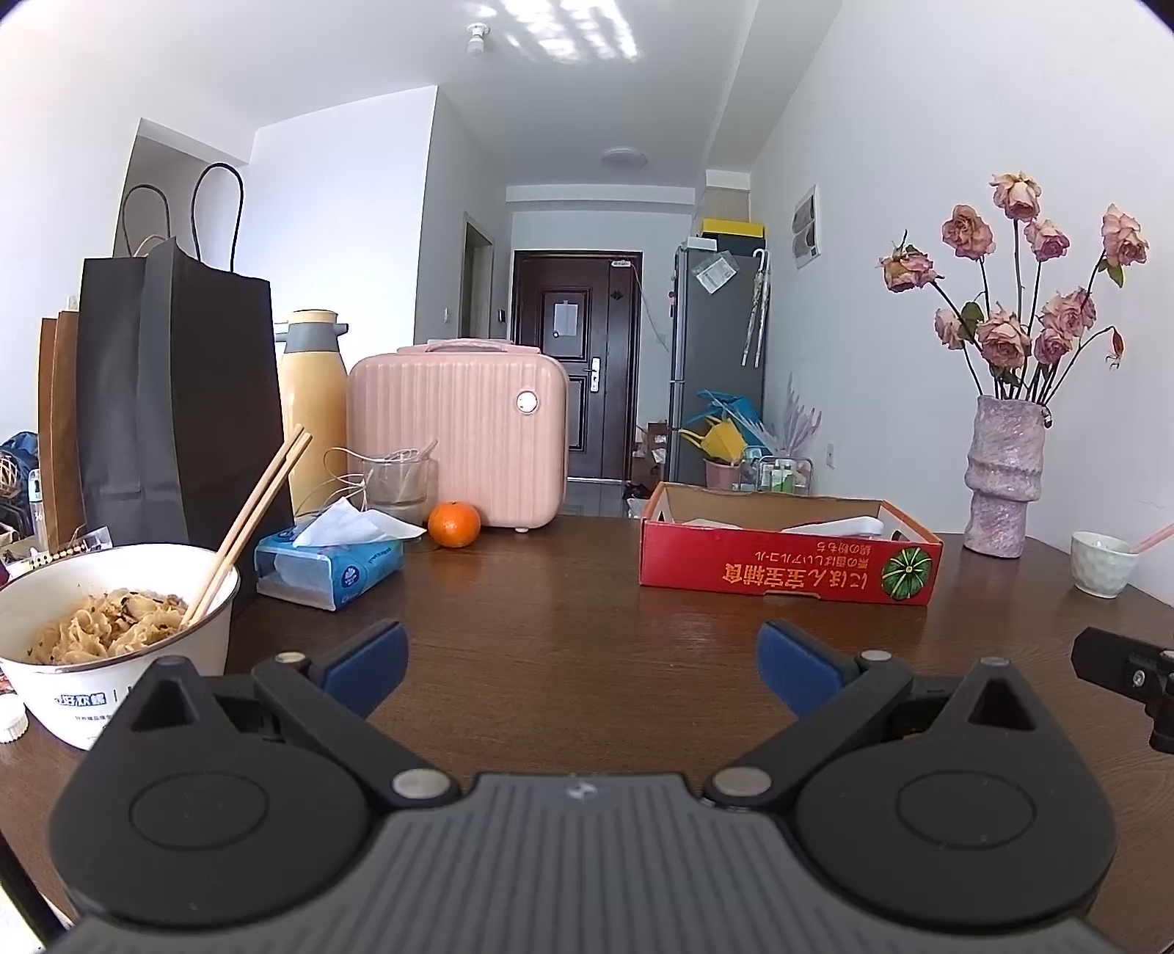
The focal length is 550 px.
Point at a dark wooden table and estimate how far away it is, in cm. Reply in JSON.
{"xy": [572, 631], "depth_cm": 45.2}
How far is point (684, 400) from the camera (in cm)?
320.3
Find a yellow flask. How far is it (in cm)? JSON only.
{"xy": [315, 396], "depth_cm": 71.4}
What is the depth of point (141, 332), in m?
0.323
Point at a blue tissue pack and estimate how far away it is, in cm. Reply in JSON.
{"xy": [330, 565], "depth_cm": 44.1}
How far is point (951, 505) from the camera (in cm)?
112.7
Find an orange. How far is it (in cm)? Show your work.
Position in the image: (454, 524)
Opposite edges: (427, 525), (481, 525)
Size in pixels = 481 − 427 = 54 px
Real size ≈ 6.6 cm
Depth = focal length × real size ÷ size in pixels = 550 × 6.6 ÷ 54 = 67.2 cm
